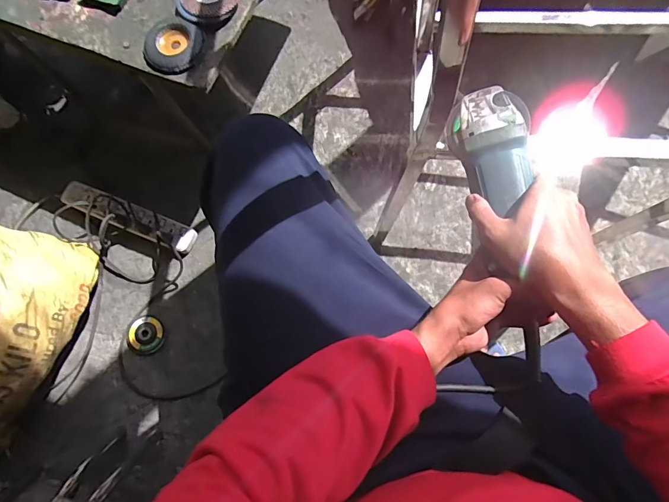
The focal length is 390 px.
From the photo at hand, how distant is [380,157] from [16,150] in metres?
0.952

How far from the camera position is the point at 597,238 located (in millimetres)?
958

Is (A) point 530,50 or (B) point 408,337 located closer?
(B) point 408,337

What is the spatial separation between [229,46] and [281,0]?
642 mm

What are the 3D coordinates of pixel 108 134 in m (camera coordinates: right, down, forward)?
(-0.603, -0.310, 1.033)

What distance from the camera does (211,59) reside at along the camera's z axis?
23.86 inches

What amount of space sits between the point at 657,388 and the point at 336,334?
247 mm

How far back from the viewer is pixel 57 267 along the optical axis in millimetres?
804

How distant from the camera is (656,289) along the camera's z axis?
1.545ft

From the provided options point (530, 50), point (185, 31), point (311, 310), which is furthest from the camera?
point (530, 50)

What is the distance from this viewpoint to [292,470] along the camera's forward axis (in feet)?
0.876

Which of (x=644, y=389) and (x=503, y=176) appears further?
(x=503, y=176)

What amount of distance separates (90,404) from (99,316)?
0.197m

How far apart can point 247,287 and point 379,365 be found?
14.0 centimetres

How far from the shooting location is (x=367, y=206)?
97.4cm

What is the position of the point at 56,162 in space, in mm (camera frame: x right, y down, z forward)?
(-745, -236, 1036)

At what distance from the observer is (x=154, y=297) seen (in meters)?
0.914

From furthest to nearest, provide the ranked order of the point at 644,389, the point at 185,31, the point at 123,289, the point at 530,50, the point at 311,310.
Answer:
the point at 530,50
the point at 123,289
the point at 185,31
the point at 311,310
the point at 644,389

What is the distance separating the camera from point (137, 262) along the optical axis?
0.932 m

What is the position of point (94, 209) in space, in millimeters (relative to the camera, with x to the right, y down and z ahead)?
(-561, -98, 903)

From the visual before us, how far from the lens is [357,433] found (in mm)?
297

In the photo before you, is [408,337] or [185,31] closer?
[408,337]

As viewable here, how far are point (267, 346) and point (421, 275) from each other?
62.4 cm
